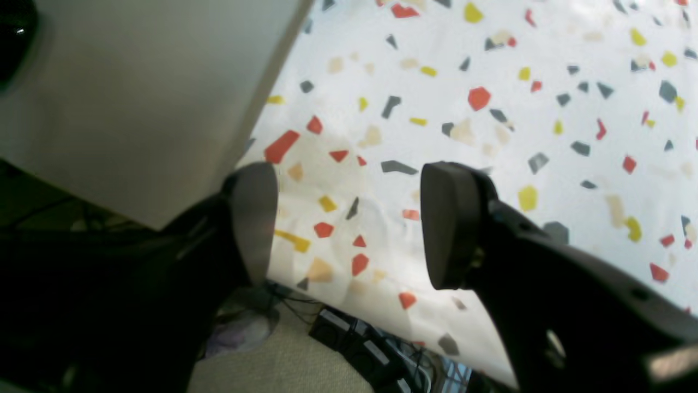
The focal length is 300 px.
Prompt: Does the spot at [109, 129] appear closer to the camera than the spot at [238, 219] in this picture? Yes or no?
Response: no

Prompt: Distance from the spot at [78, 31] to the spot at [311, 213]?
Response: Approximately 17.5 centimetres.

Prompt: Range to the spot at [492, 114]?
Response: Maybe 16.2 centimetres.

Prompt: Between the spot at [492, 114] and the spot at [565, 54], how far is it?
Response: About 5.7 centimetres, straight-line.

